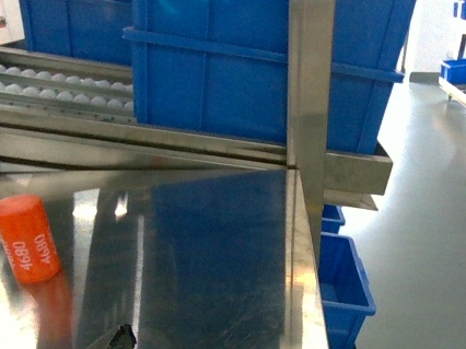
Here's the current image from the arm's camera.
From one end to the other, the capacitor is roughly 0.096 m.
